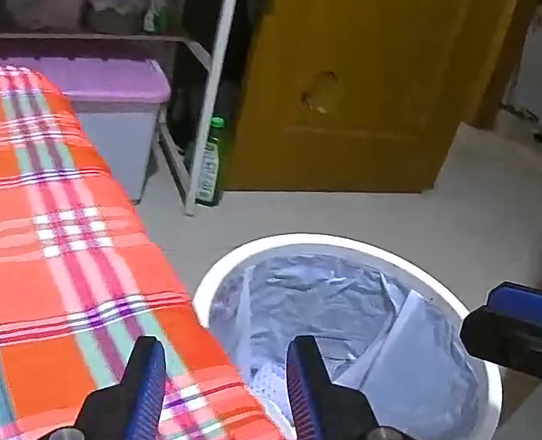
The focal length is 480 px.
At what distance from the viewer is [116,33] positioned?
3.628 feet

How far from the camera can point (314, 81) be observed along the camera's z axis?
1237mm

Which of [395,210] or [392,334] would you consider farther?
[395,210]

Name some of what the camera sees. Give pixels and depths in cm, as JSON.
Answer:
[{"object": "green bottle", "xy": [210, 168], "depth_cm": 120.1}, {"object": "white bin", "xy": [343, 251], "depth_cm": 42.7}]

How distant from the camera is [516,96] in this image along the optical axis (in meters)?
2.789

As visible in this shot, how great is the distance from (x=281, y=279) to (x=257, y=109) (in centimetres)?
86.4

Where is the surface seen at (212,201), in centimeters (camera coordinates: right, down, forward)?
(-15.7, -4.9, 126.4)

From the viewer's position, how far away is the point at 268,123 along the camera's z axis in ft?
4.125

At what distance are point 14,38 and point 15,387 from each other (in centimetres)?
112.7

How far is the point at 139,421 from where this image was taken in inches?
3.47

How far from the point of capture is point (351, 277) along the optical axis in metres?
0.438

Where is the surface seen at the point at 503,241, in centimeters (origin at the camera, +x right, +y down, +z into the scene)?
(85.3, 7.6, 158.4)

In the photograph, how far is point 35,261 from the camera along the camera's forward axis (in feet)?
0.811

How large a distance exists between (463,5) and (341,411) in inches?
58.65

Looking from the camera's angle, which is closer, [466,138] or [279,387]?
[279,387]

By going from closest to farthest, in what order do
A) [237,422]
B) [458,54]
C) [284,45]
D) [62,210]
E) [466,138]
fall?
[237,422] < [62,210] < [284,45] < [458,54] < [466,138]

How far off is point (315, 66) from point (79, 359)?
113.2cm

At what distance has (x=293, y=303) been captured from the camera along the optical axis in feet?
1.464
